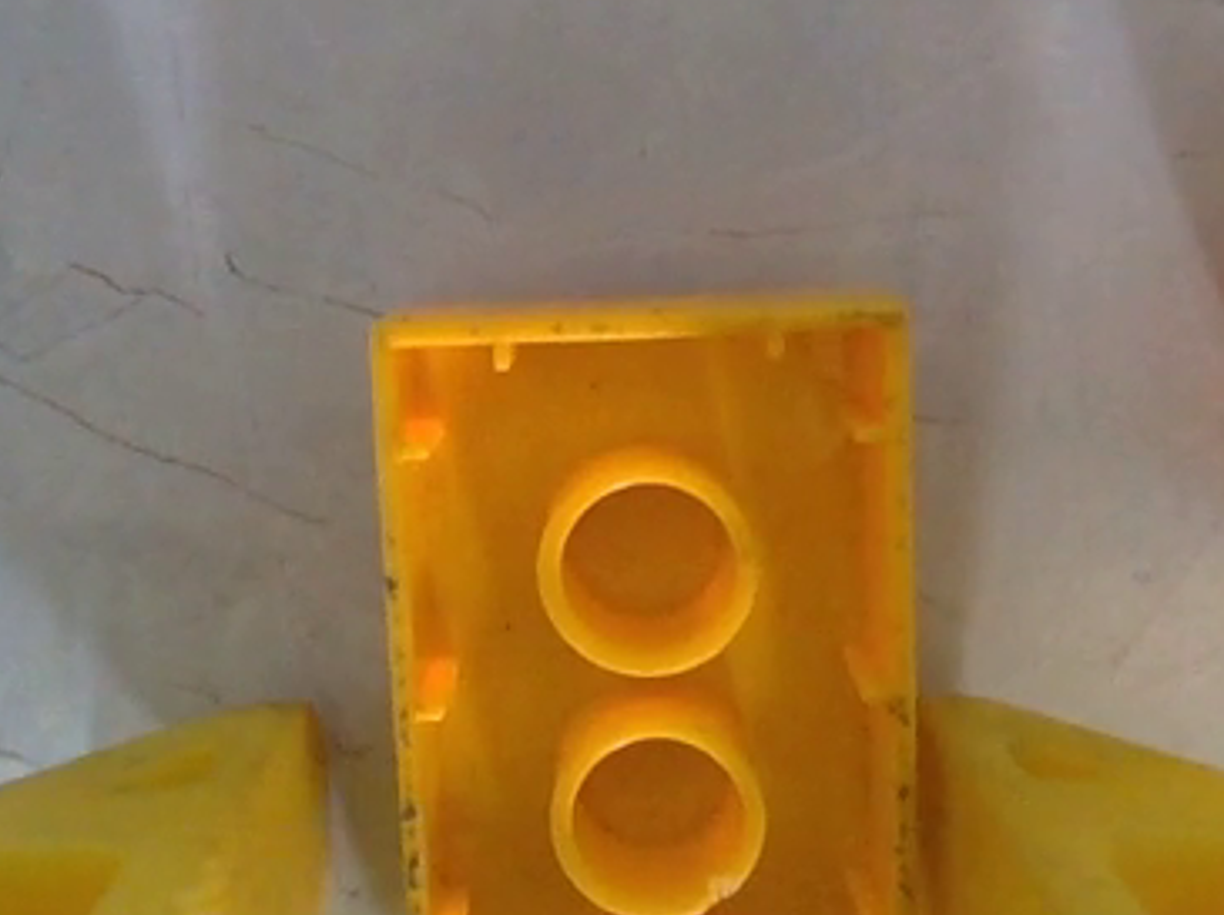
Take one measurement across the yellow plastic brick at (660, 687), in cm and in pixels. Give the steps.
Physical span ≈ 3.1 cm
Endpoints: (398, 692), (911, 684)
Apparent span = sqrt((911 - 398)^2 + (692 - 684)^2) = 513 px
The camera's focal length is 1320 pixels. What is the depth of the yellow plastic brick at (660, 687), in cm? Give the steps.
Distance from the camera = focal length * physical span / apparent span = 1320 * 3.1 / 513 = 8.0 cm
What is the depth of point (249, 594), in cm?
9.3
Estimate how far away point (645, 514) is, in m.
0.084
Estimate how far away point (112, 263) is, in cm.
9.1
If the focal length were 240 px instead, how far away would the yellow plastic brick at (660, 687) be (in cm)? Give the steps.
Distance from the camera = focal length * physical span / apparent span = 240 * 3.1 / 513 = 1.5 cm
